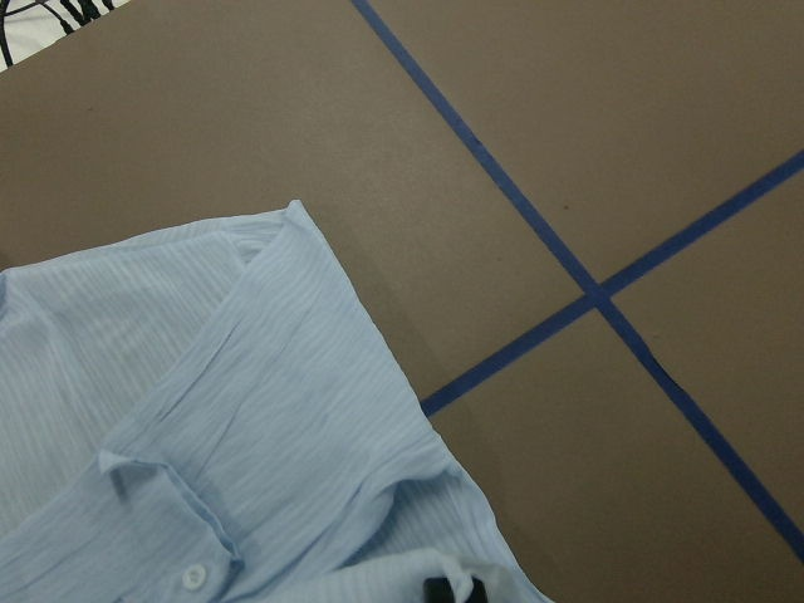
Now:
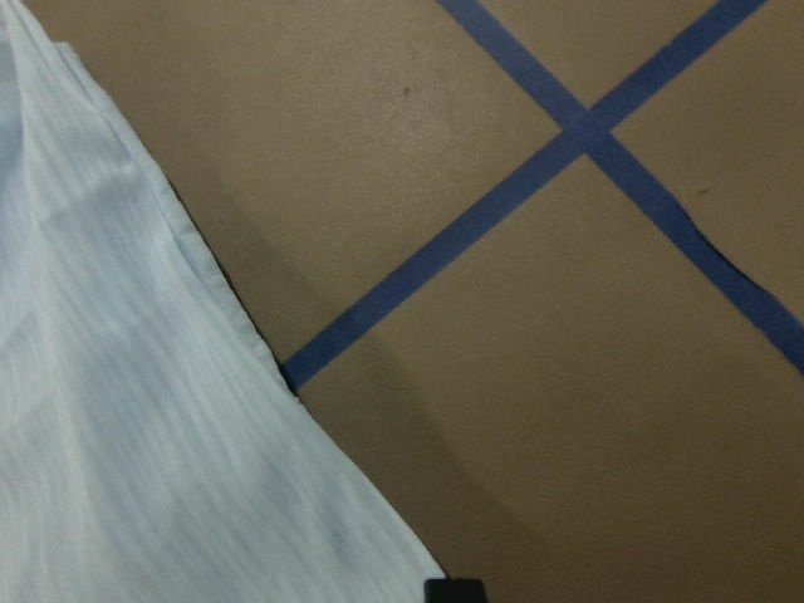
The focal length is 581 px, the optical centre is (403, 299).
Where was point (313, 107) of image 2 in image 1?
[441, 257]
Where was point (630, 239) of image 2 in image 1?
[617, 357]
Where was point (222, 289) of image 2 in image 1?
[388, 357]
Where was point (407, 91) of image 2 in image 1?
[497, 257]
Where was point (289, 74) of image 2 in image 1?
[427, 236]
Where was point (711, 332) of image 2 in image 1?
[657, 412]
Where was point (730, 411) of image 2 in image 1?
[665, 456]
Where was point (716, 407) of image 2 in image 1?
[658, 453]
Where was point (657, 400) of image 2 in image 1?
[628, 446]
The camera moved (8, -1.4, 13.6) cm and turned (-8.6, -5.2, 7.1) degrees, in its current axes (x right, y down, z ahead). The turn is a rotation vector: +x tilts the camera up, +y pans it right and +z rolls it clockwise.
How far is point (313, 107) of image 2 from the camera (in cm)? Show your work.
Match in image 1: (441, 257)
Lens distortion: small
Without the rotation = (441, 257) rotated by (8.6, 5.2, -7.1) degrees = (485, 159)
Disparity in x = 485 − 313 = 172 px
Pixels from centre = 485 − 403 = 82 px
Depth = (focal length × move right − pixels from centre × move ahead) / disparity = (581 × 8 − 82 × 13.6) / 172 = (4648 − 1115.2) / 172 = 3532.8 / 172 = 20.5 cm
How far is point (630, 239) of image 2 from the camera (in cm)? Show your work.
Match in image 1: (617, 357)
Lens distortion: small
Without the rotation = (617, 357) rotated by (8.6, 5.2, -7.1) degrees = (679, 239)
Disparity in x = 679 − 630 = 49 px
Pixels from centre = 679 − 403 = 276 px
Depth = (focal length × move right − pixels from centre × move ahead) / disparity = (581 × 8 − 276 × 13.6) / 49 = (4648 − 3753.6) / 49 = 894.4 / 49 = 18.3 cm
